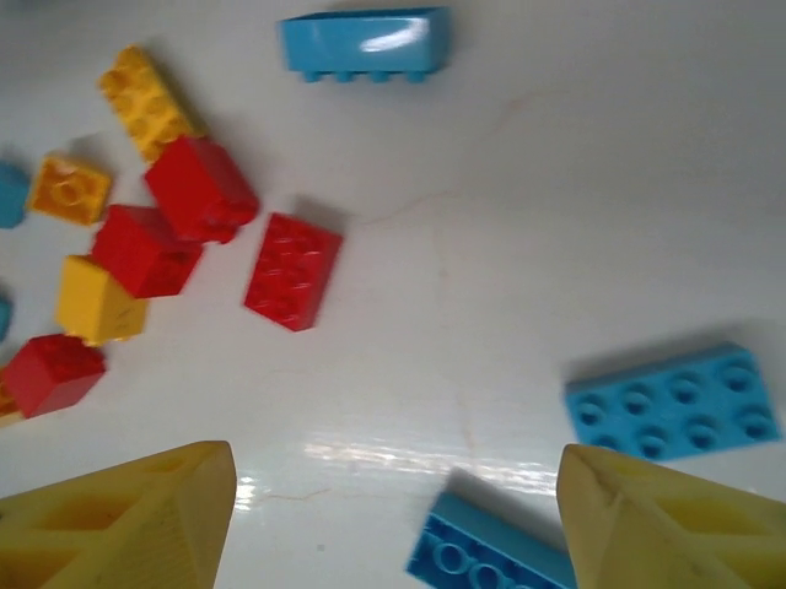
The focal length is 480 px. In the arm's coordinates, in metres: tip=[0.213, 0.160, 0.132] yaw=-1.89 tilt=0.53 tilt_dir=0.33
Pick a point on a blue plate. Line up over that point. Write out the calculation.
Blue plate: at (673, 403)
Going straight down, the gripper lands at: (490, 358)
Offset right in the picture ≈ 0.066 m
Offset up in the picture ≈ -0.008 m
Picture right, in the arm's axes = (cos(yaw), sin(yaw)) = (cos(-1.89), sin(-1.89)) = (-0.314, -0.949)
Picture up, in the arm's axes = (-sin(yaw), cos(yaw)) = (0.949, -0.314)
Move = offset right · picture right + offset up · picture up = 0.066 · (-0.314, -0.949) + (-0.008) · (0.949, -0.314) = (-0.028, -0.060) m
New position = tip + move = (0.213, 0.160) + (-0.028, -0.060) = (0.185, 0.100) m
Distance to move = √((-0.028)² + (-0.060)²) = 0.066 m
Lined up before the move (within 0.02 m)? 0.066 ≥ 0.02, so no
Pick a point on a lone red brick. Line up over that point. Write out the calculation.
Lone red brick: at (292, 273)
Going straight down, the gripper lands at: (490, 358)
Offset right in the picture ≈ -0.086 m
Offset up in the picture ≈ 0.037 m
Picture right, in the arm's axes = (cos(yaw), sin(yaw)) = (cos(-1.89), sin(-1.89)) = (-0.314, -0.949)
Picture up, in the arm's axes = (-sin(yaw), cos(yaw)) = (0.949, -0.314)
Move = offset right · picture right + offset up · picture up = -0.086 · (-0.314, -0.949) + 0.037 · (0.949, -0.314) = (0.062, 0.070) m
New position = tip + move = (0.213, 0.160) + (0.062, 0.070) = (0.275, 0.230) m
Distance to move = √(0.062² + 0.070²) = 0.094 m
Lined up before the move (within 0.02 m)? 0.094 ≥ 0.02, so no
